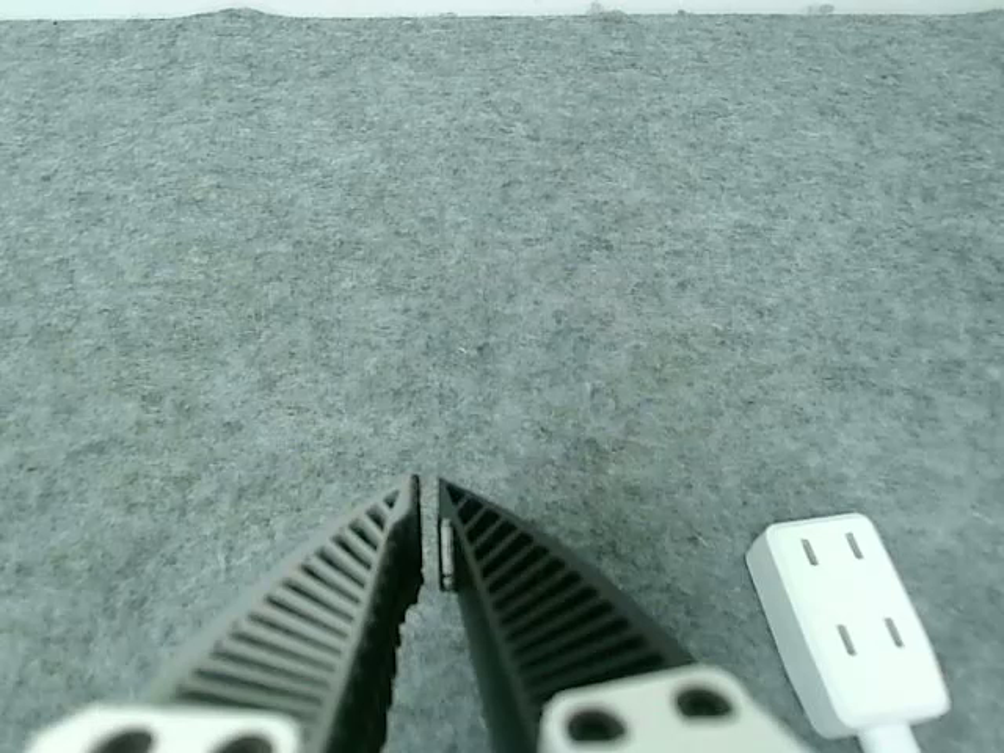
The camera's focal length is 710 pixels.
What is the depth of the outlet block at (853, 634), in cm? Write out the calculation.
Physical size ~ 3.3 cm
Edges: (785, 666), (913, 607)
Size in pixels = sqrt((913 - 785)**2 + (666 - 607)**2) = 141 px
Distance = focal length * physical size / size in pixels = 710 * 3.3 / 141 = 16.6 cm
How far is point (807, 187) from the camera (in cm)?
26.0
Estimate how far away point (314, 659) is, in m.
0.09
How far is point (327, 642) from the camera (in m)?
0.09
